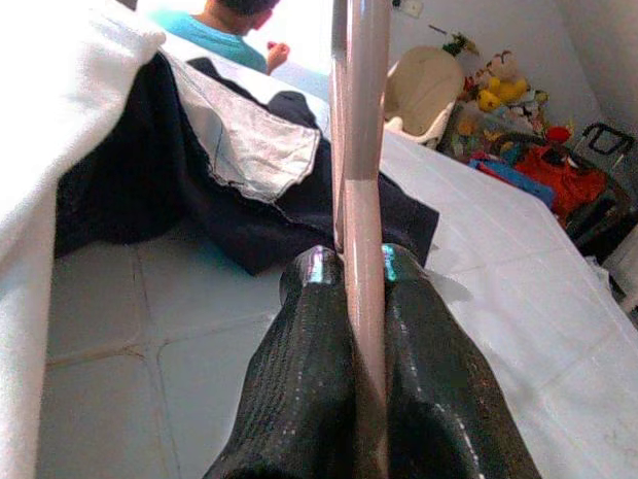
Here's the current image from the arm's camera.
the spot at pixel [507, 323] vs the spot at pixel [307, 234] closest: The spot at pixel [307, 234]
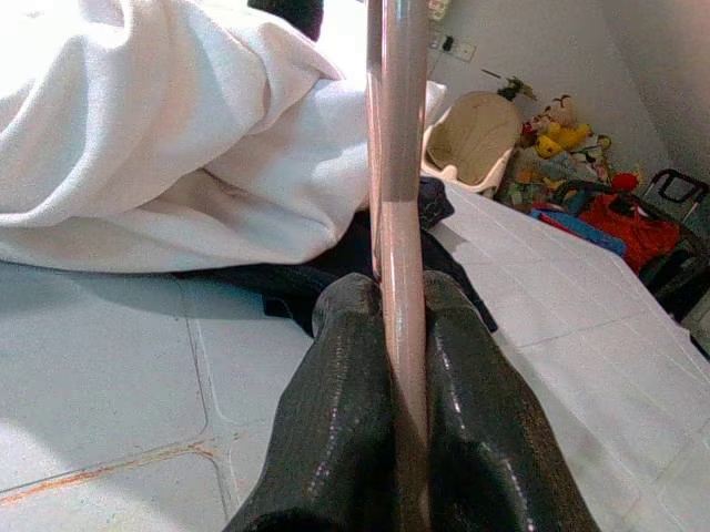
the spot at pixel [695, 408] vs the spot at pixel [305, 106] closest: The spot at pixel [305, 106]
